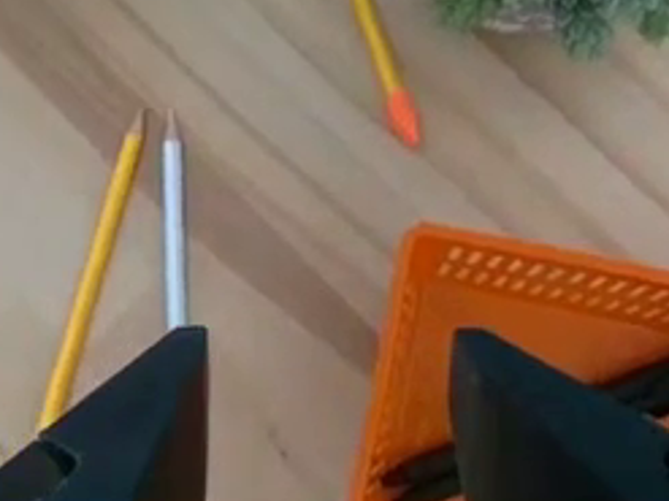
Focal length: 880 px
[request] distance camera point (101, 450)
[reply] 7.1 centimeters
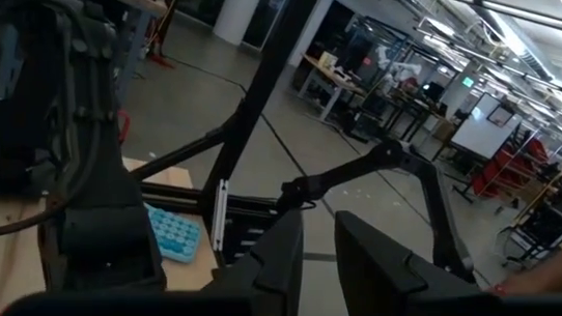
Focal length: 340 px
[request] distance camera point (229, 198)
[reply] 85.8 centimeters
